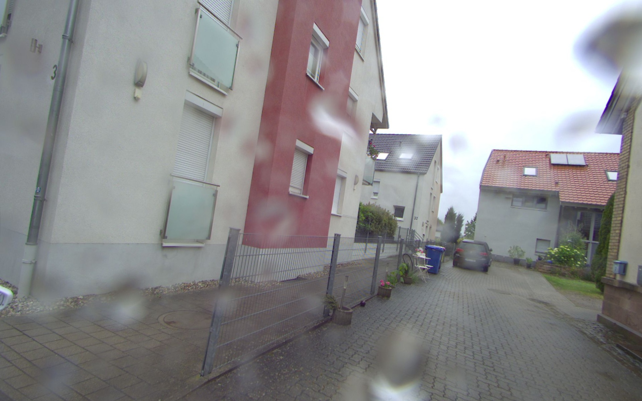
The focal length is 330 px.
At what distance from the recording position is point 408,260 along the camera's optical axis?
33.3 feet

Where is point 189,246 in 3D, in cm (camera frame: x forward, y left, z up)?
(595, 240, -63)

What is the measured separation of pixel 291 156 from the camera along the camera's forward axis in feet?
25.5

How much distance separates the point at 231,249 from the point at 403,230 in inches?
787

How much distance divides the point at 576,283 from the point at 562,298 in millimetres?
6598

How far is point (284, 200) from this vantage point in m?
7.70

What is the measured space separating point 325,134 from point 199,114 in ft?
12.6

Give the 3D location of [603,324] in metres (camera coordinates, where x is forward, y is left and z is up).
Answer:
(8.27, -7.04, -2.78)

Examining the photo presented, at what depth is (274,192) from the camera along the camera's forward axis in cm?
731

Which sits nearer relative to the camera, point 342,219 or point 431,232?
point 342,219

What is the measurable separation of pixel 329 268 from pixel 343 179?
10.6 ft

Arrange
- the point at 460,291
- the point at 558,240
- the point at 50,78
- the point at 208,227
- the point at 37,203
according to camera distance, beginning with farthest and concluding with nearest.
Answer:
the point at 558,240, the point at 460,291, the point at 208,227, the point at 50,78, the point at 37,203

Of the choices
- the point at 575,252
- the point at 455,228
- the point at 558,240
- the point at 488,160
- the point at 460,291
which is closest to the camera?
the point at 460,291

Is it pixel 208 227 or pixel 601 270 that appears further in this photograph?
pixel 601 270

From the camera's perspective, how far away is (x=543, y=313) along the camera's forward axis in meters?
8.90

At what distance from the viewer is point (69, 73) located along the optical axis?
4.27 metres

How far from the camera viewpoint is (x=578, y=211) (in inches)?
925

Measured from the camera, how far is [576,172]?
26.0 m

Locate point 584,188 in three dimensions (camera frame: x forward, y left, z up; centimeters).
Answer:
(2414, -1916, 146)

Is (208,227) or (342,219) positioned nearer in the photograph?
(208,227)

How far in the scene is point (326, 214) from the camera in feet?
32.1

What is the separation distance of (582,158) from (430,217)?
1303 cm

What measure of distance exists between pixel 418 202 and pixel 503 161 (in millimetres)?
10860
